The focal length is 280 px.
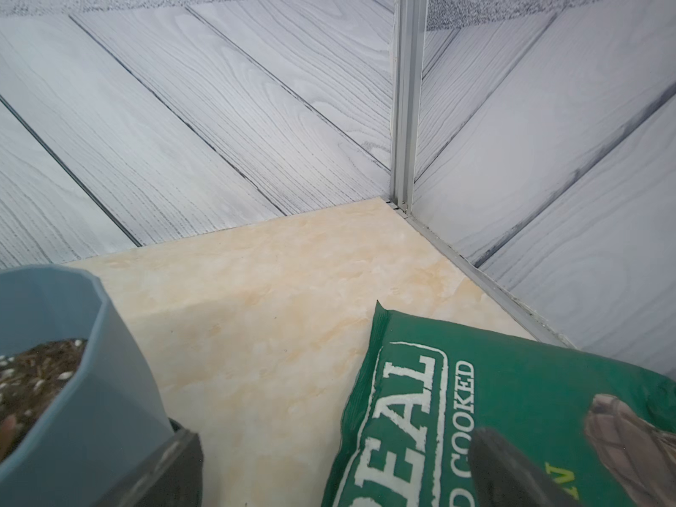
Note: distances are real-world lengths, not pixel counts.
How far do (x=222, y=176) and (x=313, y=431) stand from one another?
356 mm

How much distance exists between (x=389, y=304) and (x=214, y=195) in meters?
0.306

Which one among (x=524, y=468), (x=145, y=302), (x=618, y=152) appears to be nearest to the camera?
(x=524, y=468)

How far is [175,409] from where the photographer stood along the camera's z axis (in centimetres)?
19.7

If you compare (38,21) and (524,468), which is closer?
(524,468)

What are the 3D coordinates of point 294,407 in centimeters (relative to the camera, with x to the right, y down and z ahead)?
(-3.0, 10.1, 19.3)

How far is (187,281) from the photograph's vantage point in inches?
12.54

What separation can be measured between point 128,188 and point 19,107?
12.6cm

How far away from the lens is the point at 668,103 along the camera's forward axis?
0.192 metres

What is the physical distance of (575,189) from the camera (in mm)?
250

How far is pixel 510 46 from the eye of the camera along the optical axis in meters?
0.291

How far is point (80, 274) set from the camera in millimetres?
115

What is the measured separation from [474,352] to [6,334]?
25.8cm

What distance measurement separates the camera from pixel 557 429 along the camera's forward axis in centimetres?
14.7

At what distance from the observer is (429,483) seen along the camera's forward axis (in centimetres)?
13.2

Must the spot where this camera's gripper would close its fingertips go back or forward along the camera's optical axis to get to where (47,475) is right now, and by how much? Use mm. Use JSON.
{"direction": "back", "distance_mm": 22}

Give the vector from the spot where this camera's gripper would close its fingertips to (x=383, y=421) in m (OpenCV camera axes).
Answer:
(0.026, 0.034, 0.065)

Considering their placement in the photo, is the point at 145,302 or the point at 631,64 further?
the point at 145,302

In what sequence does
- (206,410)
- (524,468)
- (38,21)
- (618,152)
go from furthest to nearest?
(38,21)
(618,152)
(206,410)
(524,468)

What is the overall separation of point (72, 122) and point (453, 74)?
0.474 meters

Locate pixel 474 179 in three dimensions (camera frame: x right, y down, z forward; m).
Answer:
(0.171, -0.084, 0.360)

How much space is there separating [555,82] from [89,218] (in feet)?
1.826

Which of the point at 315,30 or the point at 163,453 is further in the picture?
the point at 315,30

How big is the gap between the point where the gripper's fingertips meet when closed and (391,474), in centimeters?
6.9

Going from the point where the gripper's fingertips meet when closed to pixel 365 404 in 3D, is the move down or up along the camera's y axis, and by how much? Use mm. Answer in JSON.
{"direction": "down", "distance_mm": 31}

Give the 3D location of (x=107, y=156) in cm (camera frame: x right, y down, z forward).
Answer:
(-30.2, -11.8, 37.6)

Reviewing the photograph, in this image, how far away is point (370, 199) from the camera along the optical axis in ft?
1.516
